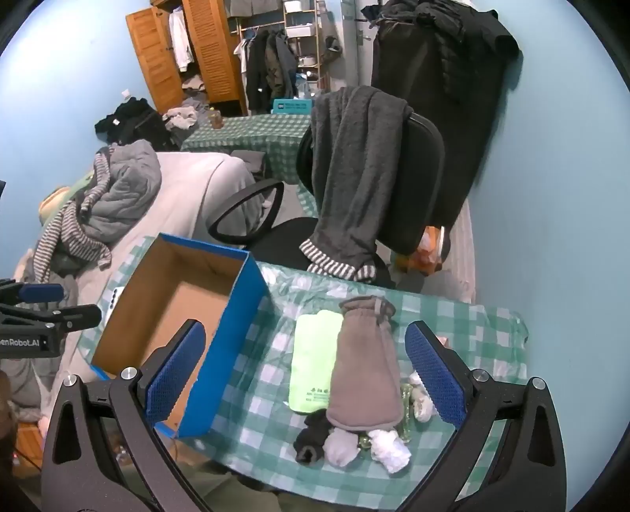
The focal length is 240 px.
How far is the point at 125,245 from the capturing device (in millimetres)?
941

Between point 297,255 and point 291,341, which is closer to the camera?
point 291,341

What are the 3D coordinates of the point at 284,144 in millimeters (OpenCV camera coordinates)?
(-130, -726, 1478)

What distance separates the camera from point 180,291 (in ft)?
1.548

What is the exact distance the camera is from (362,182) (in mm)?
607

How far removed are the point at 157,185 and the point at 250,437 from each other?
1293mm

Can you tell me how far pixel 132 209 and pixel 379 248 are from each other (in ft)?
4.037

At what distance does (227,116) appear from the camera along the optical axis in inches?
85.96

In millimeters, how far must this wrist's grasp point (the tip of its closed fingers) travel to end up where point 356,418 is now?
248

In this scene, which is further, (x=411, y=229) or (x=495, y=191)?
(x=495, y=191)

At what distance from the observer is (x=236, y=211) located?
1.289 metres

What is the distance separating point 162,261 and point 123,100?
223.6cm

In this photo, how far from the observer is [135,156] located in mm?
1096

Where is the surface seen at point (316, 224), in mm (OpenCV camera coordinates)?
(41, -107, 844)

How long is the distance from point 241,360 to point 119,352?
10.01 inches

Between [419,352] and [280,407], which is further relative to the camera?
[280,407]

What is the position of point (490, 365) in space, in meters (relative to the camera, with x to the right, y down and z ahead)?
(0.335, 0.199, 0.307)

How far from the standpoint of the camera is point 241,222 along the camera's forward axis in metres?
1.371

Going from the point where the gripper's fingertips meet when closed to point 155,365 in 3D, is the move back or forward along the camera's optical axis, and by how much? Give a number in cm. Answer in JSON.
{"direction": "back", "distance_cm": 5.8}

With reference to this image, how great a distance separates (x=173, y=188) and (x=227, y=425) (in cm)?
118.2

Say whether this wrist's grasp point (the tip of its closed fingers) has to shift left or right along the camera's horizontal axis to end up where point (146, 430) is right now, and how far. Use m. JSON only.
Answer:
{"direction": "left", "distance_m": 0.045}

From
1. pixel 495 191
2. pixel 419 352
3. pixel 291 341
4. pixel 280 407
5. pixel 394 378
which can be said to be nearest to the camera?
pixel 419 352

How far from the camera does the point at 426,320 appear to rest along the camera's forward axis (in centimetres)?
38.3

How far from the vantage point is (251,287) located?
39.3 cm

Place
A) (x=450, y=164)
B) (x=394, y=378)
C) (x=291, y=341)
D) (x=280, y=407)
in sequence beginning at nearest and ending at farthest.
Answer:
(x=394, y=378) → (x=280, y=407) → (x=291, y=341) → (x=450, y=164)

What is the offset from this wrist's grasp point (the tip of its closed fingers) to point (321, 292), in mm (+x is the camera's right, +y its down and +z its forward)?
(30, 32, 312)

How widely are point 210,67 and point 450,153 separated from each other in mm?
2260
